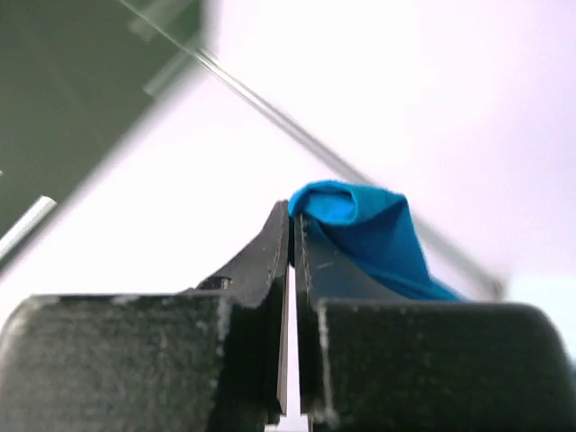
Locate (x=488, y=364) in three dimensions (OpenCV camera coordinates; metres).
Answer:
(0.019, 0.015, 0.035)

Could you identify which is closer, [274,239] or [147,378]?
[147,378]

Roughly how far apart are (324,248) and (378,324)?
64 millimetres

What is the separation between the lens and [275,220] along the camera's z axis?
0.429 ft

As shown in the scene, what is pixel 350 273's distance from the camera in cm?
8.4

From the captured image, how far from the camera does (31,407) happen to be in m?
0.033

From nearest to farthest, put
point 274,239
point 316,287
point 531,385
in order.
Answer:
point 531,385
point 316,287
point 274,239

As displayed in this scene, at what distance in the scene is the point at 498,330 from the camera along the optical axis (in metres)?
0.035

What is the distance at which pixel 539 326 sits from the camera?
35mm

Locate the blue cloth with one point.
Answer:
(360, 224)

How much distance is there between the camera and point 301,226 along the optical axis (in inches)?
4.83

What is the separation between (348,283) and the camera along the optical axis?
0.252 ft

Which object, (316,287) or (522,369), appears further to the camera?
(316,287)

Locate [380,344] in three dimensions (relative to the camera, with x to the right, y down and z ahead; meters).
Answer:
(0.009, 0.013, 0.035)

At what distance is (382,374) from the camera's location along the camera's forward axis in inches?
1.36

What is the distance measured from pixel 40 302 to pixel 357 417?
3.4 cm

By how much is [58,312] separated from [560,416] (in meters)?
0.050

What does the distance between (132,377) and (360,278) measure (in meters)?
0.057
